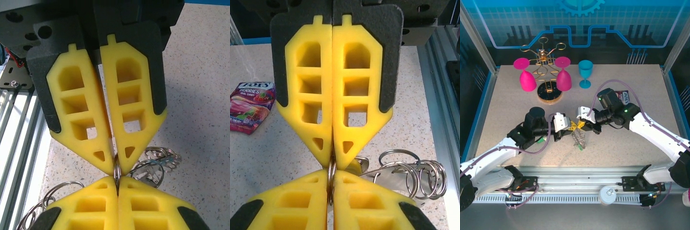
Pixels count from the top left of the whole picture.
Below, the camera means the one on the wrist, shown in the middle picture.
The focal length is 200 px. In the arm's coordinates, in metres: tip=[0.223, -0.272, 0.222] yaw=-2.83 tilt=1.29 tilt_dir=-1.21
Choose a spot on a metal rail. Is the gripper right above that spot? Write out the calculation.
Metal rail: at (455, 104)
Where the gripper would land: (330, 180)
Gap right in the image ≈ 0.212 m
Gap up in the image ≈ 0.244 m
Image right, in the arm's axes = (cos(yaw), sin(yaw)) = (cos(-2.83), sin(-2.83)) = (-0.952, -0.307)
Image up, in the arm's axes = (-sin(yaw), cos(yaw)) = (0.307, -0.952)
Move = gap right * image right + gap up * image up = 0.212 * (-0.952, -0.307) + 0.244 * (0.307, -0.952) = (-0.127, -0.297) m
Goal = tip + move = (0.223, -0.272) + (-0.127, -0.297) = (0.096, -0.569) m
Length of the move = sqrt((-0.127)^2 + (-0.297)^2) = 0.323 m
Lined up (within 0.02 m)? 0.323 >= 0.02, so no
